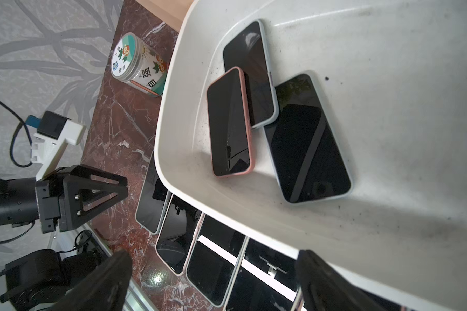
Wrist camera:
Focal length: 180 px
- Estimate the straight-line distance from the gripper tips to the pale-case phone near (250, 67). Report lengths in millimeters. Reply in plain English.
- From the end effector fingertips to the pale-case phone near (250, 67) it is 239 mm.
